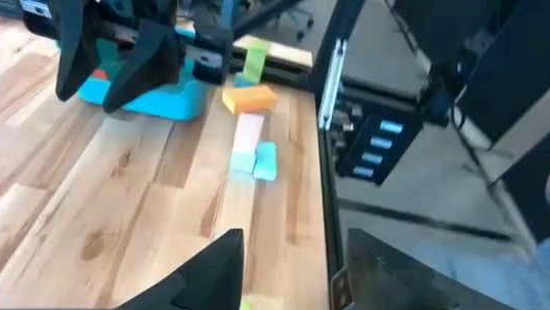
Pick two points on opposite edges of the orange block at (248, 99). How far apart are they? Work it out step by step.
Actual size: about 6.4 cm
Edges: (224, 102), (276, 97)
Size in pixels = sqrt((276 - 224)^2 + (102 - 97)^2) = 52 px
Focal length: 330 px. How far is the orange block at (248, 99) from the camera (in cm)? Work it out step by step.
Distance = focal length * actual size / size in pixels = 330 * 6.4 / 52 = 40.6 cm
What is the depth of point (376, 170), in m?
0.758
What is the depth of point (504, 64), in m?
2.391
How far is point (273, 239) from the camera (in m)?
0.394
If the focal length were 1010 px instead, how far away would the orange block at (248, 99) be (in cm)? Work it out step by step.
Distance = focal length * actual size / size in pixels = 1010 * 6.4 / 52 = 124.3 cm
